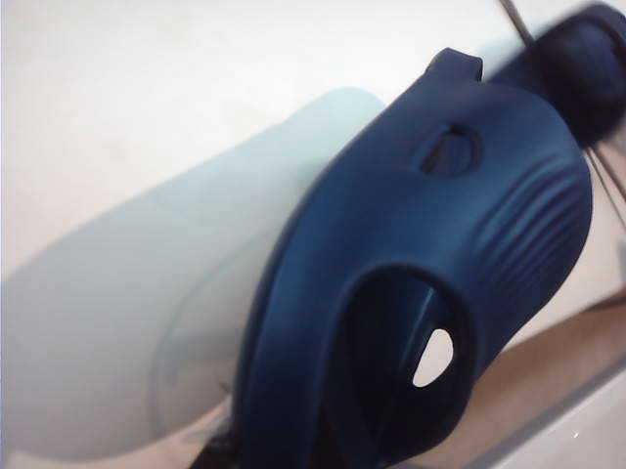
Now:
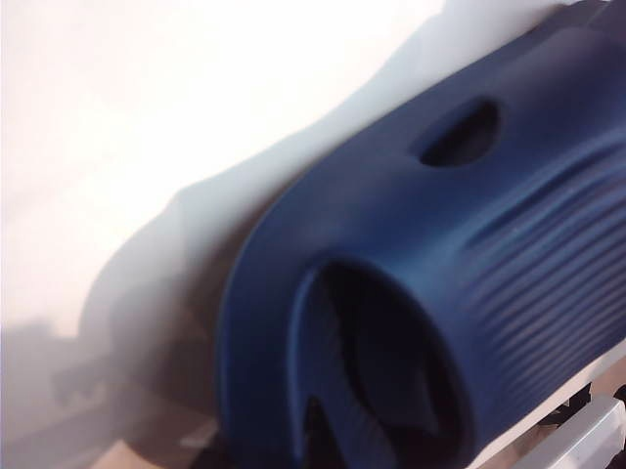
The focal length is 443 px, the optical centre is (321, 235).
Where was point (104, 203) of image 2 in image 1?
[153, 185]
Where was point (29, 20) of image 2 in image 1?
[112, 119]
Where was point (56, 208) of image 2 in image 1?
[133, 188]
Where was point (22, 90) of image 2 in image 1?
[114, 144]
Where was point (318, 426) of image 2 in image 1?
on the gripper
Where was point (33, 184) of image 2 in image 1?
[123, 179]
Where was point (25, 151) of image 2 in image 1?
[119, 167]
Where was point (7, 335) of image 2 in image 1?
[121, 242]
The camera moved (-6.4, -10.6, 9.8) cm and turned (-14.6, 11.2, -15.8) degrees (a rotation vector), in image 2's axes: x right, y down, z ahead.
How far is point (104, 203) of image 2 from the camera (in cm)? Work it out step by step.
Same point in image 1: (153, 185)
Lens distortion: small
Corrected for the turn = (153, 185) rotated by (14.6, -11.2, 15.8) degrees = (68, -14)
Disparity in y = -14 - 203 = -217 px
Pixels from centre = -14 - 235 = -249 px
Depth = (focal length * move down - pixels from centre * move ahead) / disparity = (443 * (-10.6) - (-249) * 9.8) / (-217) = (-4695.8 - (-2440.2)) / (-217) = -2255.6 / (-217) = 10.4 cm
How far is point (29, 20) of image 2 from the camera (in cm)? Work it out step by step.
Same point in image 1: (112, 119)
Lens distortion: small
Corrected for the turn = (112, 119) rotated by (14.6, -11.2, 15.8) degrees = (26, -121)
Disparity in y = -121 - 20 = -141 px
Pixels from centre = -121 - 235 = -356 px
Depth = (focal length * move down - pixels from centre * move ahead) / disparity = (443 * (-10.6) - (-356) * 9.8) / (-141) = (-4695.8 - (-3488.8)) / (-141) = -1207 / (-141) = 8.6 cm
